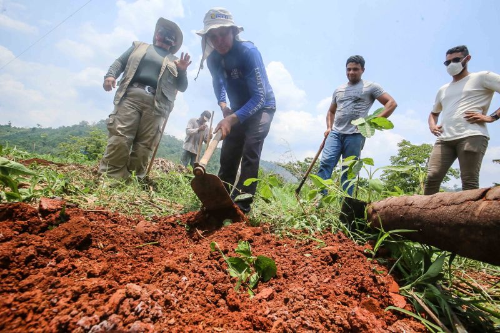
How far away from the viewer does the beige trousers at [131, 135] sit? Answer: 290.1 cm
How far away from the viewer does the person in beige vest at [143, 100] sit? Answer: 291.8 cm
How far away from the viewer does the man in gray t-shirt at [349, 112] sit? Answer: 284.7 cm
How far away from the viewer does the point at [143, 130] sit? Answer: 299.7 cm
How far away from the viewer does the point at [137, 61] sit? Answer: 290.6 cm
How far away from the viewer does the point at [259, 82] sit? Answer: 237.3 cm
